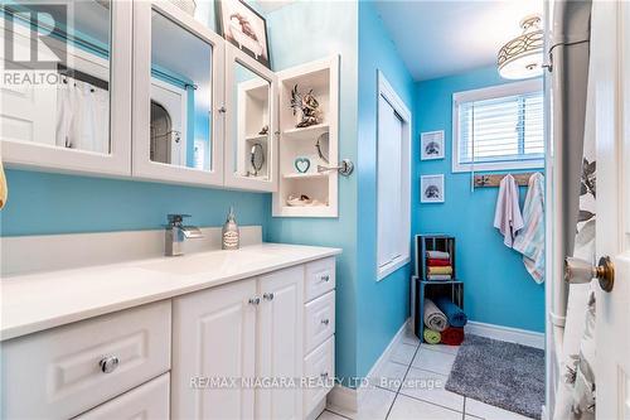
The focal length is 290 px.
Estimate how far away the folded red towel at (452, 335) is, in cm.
240.0
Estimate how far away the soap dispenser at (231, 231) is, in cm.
153.6
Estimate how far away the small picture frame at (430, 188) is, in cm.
283.9
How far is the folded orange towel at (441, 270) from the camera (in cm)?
255.1
